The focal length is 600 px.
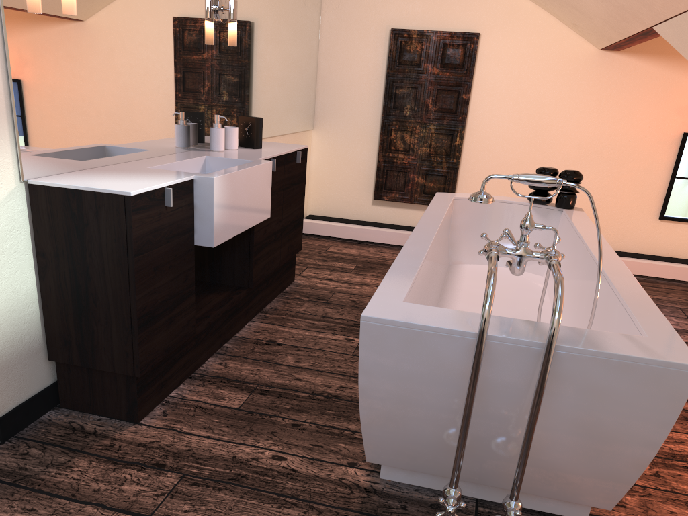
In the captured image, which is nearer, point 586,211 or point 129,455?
point 129,455

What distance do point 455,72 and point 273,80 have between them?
1.44m

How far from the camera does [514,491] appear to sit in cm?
156

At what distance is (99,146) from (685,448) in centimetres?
247

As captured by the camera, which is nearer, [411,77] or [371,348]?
[371,348]

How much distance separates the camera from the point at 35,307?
6.67 ft

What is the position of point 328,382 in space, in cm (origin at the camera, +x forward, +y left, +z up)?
(254, 7, -43)

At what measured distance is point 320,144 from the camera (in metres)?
4.89

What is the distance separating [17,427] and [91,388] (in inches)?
10.3

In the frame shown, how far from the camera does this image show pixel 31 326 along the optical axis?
203 cm

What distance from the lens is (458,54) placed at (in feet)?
14.4

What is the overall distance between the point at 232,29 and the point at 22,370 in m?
1.92

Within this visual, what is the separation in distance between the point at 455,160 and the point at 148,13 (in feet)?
9.13

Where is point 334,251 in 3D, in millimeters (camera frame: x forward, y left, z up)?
(4529, 69, 230)

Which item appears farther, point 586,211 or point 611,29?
point 586,211

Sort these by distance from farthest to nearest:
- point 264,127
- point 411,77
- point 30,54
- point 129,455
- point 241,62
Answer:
point 411,77
point 264,127
point 241,62
point 129,455
point 30,54

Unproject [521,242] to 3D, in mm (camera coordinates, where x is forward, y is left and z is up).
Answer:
(1618, -481, 108)

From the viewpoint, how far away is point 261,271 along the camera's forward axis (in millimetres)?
3075

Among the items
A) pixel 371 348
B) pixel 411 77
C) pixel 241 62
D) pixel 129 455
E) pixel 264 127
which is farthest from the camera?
pixel 411 77

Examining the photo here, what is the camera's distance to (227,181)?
230 centimetres

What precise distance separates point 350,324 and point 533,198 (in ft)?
5.64

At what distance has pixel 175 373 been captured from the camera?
7.78 ft

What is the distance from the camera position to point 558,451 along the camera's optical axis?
162 cm
